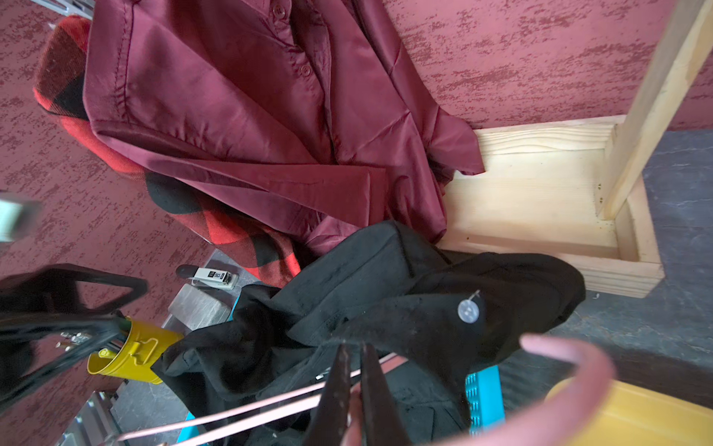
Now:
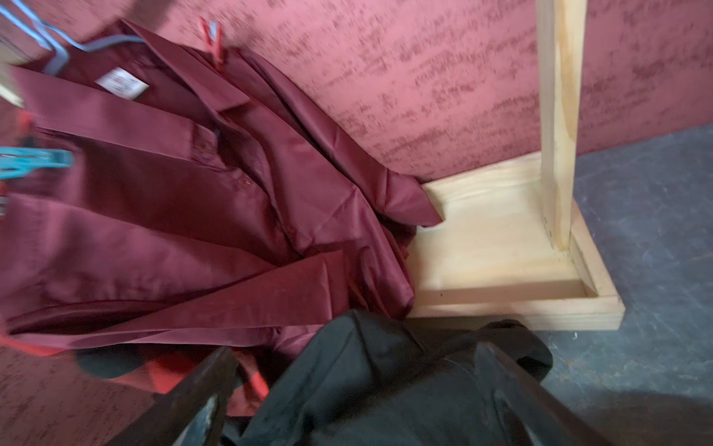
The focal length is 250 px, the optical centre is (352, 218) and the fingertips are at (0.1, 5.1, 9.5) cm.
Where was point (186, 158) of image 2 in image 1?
[265, 14]
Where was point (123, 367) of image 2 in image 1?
[184, 206]
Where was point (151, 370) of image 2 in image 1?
[207, 218]
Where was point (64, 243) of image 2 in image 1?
[148, 62]
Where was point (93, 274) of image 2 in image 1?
[168, 106]
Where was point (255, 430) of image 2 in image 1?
[283, 297]
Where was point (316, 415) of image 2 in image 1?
[346, 297]
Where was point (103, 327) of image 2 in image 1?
[178, 156]
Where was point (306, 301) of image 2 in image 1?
[349, 201]
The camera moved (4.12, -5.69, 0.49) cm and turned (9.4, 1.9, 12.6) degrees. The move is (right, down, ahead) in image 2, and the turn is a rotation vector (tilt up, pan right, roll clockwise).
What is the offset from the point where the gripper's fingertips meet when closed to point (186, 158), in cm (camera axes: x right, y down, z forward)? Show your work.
Same point in image 1: (265, 14)
Lens distortion: small, but non-square pixels can throw off triangulation
Depth by eye ≈ 23.7 cm
Right of the camera ≈ -15.7 cm
Down from the camera ≈ -5.3 cm
From the fingertips = (right, down, depth) - fingertips = (-15.7, -5.3, 23.7) - (0.1, 5.1, 9.5) = (-15.8, -10.4, 14.2) cm
If I closed now, would that point be between the fingertips? no
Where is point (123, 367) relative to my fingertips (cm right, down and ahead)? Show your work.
Same point in image 1: (184, 206)
Lens distortion: small, but non-square pixels can throw off triangulation
Depth by eye ≈ 21.1 cm
Right of the camera ≈ -19.4 cm
Down from the camera ≈ 11.8 cm
From the fingertips = (right, down, depth) - fingertips = (-19.4, 11.8, 21.1) - (0.1, 5.1, 9.5) = (-19.5, 6.7, 11.6) cm
If I closed now, would that point be between the fingertips? no
